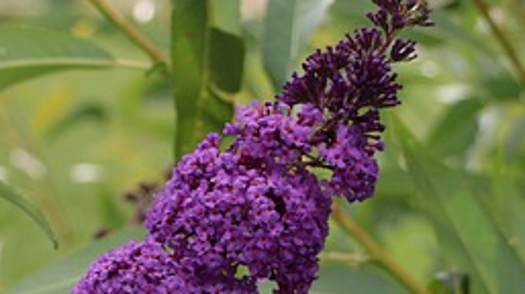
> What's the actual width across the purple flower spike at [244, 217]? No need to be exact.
My estimate is 35 millimetres.
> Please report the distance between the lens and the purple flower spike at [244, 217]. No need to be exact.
About 428 millimetres.
